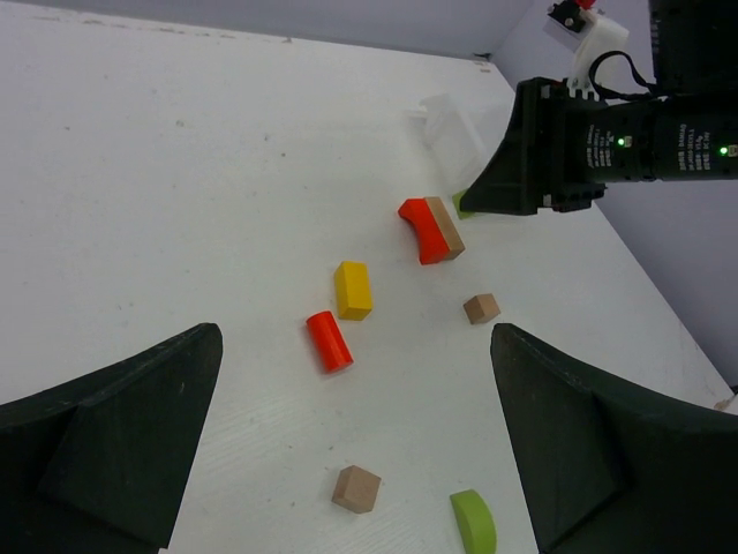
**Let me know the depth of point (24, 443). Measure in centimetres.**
6.8 cm

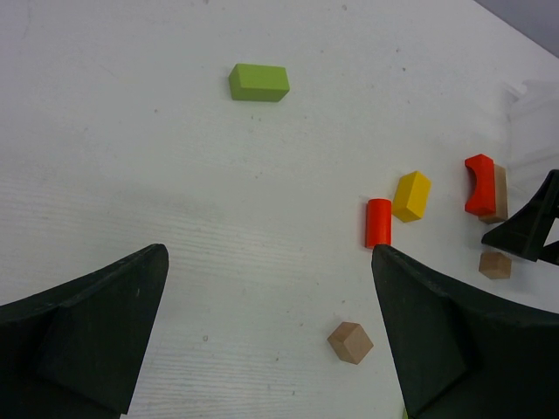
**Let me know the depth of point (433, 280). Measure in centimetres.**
9.8 cm

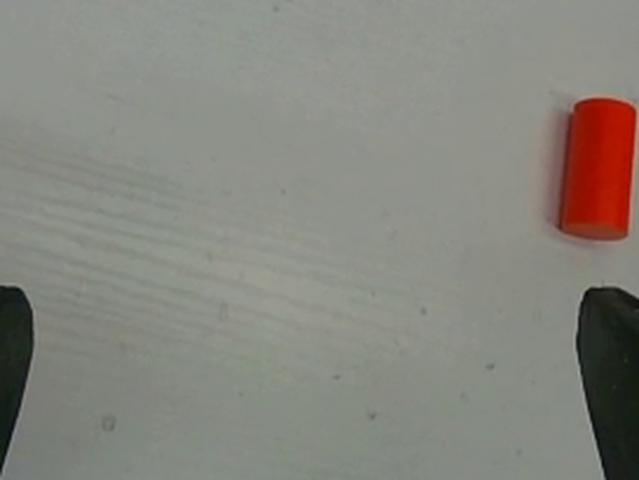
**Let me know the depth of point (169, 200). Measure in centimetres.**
27.8 cm

